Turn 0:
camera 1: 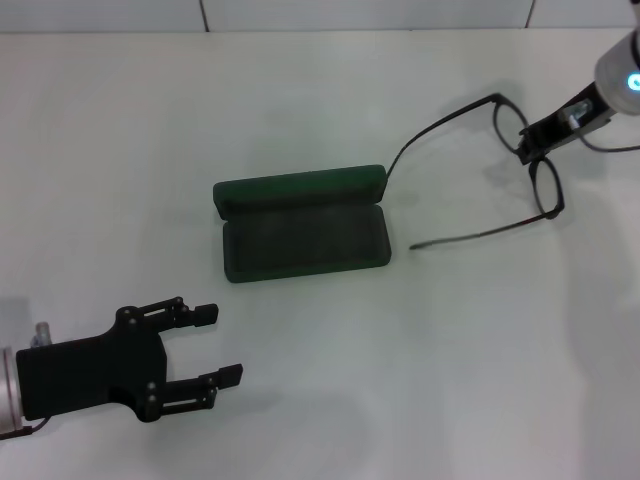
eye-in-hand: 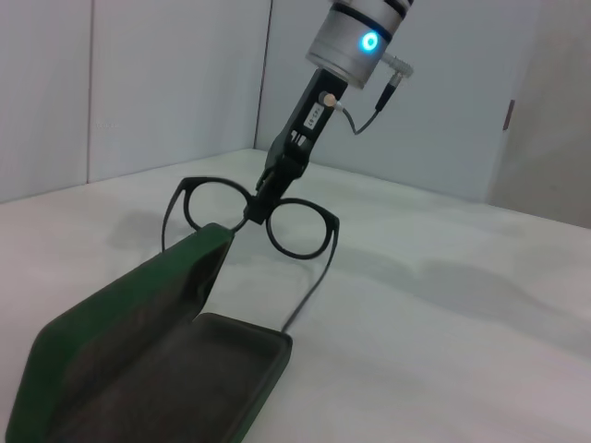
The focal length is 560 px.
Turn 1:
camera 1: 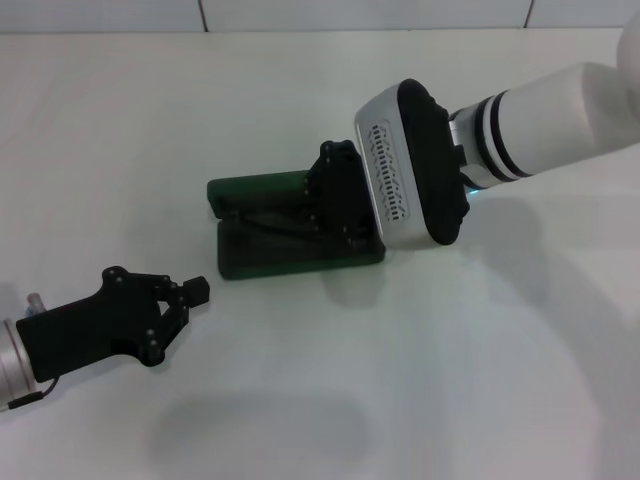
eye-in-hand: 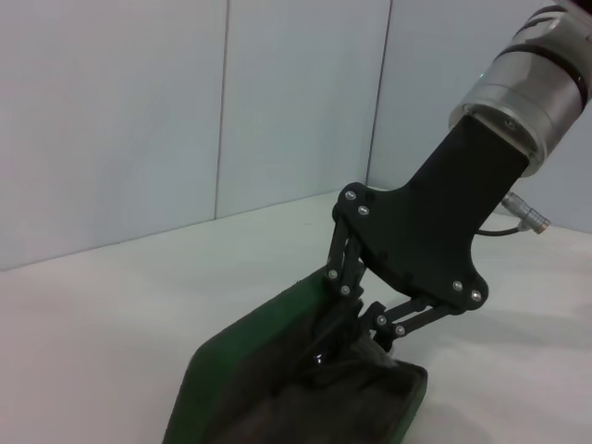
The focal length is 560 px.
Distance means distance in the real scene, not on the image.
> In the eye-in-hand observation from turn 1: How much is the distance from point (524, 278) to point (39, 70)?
49.0 centimeters
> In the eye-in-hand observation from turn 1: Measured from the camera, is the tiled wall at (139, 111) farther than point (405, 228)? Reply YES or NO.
YES
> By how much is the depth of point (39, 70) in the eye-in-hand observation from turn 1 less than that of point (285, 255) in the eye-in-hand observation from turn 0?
9.1 centimeters
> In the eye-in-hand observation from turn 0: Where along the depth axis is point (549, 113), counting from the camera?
115.8 centimeters
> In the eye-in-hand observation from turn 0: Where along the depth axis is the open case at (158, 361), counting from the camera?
31.3 centimeters
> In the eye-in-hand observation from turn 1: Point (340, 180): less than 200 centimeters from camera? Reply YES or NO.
YES
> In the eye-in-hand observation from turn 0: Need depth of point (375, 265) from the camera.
53.5 centimeters
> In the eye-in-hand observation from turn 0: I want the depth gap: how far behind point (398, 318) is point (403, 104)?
41.2 centimeters
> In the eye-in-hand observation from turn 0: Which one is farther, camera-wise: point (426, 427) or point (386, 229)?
point (386, 229)
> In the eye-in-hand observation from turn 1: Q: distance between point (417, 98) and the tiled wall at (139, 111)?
51.1 centimeters
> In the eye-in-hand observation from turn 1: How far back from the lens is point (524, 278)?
58.7 centimeters
